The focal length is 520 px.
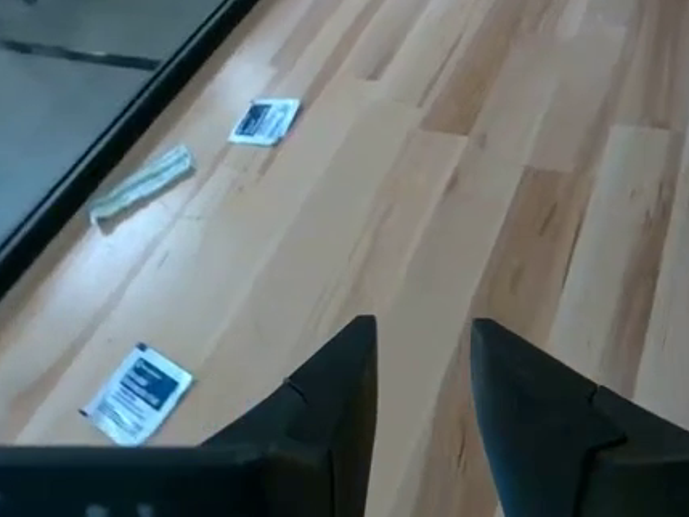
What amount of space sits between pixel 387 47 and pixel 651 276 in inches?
11.39

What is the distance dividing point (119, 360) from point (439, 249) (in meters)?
0.208

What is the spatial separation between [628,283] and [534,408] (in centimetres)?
22.9

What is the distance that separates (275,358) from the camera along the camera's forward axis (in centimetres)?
30.1

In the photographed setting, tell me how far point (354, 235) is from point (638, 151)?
0.186 metres

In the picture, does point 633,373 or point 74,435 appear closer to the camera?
point 633,373

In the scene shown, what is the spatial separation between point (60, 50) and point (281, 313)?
10.603 ft

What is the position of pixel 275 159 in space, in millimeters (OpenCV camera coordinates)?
(-51, -75, 397)

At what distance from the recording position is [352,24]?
47.7 centimetres

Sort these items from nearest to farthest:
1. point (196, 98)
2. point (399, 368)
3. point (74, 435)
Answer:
point (399, 368)
point (74, 435)
point (196, 98)

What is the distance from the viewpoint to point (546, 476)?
6.9 cm

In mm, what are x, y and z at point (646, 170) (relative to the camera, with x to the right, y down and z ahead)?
(183, -53, 300)

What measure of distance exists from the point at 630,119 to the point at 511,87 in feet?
0.288

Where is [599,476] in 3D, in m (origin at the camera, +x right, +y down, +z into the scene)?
(0.028, 0.024, 0.056)

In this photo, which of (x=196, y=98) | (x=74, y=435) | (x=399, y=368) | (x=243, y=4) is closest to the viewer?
(x=399, y=368)

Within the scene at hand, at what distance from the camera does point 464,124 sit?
365mm

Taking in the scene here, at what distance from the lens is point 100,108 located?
2482mm

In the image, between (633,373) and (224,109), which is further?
(224,109)

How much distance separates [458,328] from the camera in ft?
0.915

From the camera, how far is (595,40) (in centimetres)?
37.9

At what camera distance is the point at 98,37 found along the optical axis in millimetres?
2893

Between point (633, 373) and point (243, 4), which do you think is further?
point (243, 4)

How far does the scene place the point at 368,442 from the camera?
9.0 cm
